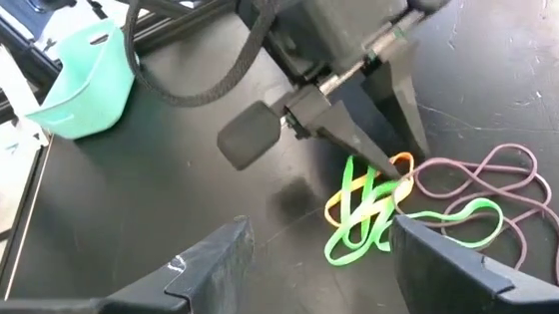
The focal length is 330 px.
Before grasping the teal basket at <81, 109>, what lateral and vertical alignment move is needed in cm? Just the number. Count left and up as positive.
[24.6, 0.4]
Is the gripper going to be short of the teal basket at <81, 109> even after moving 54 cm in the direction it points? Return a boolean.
false
